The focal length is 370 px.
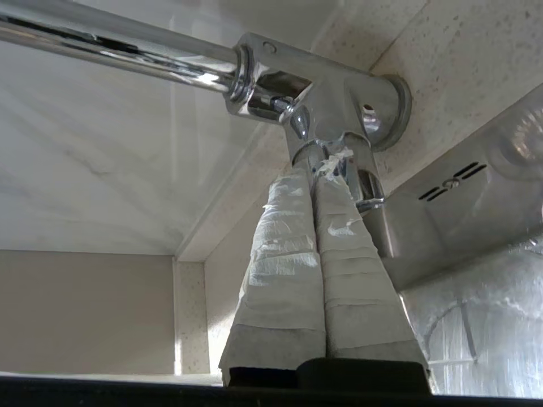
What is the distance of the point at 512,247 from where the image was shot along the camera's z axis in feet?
1.18

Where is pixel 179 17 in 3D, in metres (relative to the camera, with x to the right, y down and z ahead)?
(-0.057, -0.116, 0.228)

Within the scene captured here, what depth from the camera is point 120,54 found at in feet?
0.60

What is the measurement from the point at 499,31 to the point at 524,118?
4.7cm

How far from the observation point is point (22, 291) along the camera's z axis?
18.30 inches

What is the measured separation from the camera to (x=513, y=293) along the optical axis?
1.184 feet

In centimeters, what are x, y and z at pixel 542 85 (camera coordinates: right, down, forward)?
(12.9, -5.6, 17.1)

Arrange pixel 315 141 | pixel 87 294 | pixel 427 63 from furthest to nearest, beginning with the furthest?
1. pixel 87 294
2. pixel 427 63
3. pixel 315 141

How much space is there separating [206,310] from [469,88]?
45.6 cm

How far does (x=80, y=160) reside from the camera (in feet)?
1.12

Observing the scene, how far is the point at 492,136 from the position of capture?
0.21m

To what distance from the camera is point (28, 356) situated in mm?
438

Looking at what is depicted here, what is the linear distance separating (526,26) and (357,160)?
0.338 ft

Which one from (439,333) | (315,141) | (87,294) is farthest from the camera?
(87,294)

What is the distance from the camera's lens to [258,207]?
41.9 cm

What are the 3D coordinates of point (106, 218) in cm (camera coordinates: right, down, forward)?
(-19.9, 1.8, 44.2)

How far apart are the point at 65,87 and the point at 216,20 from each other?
0.411 ft

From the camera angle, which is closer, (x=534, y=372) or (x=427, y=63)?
(x=427, y=63)

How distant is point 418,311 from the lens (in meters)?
0.46

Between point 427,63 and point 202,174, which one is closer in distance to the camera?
point 427,63

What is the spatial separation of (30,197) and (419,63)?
15.39 inches

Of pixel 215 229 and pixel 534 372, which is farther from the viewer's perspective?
pixel 215 229

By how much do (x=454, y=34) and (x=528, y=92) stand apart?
0.187 ft
